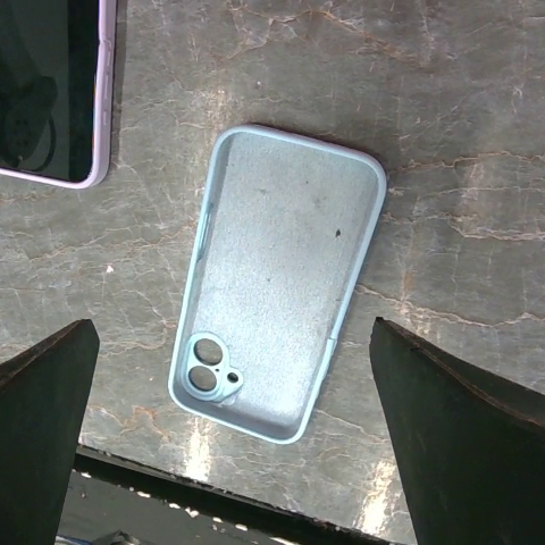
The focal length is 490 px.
Gripper's trailing side when heading for the lilac-rimmed phone @ (38, 85), camera view: right or left? Right
Which sideways direction, right or left, would not bring the gripper nearer to the lilac-rimmed phone @ (38, 85) as the camera sees it? Right
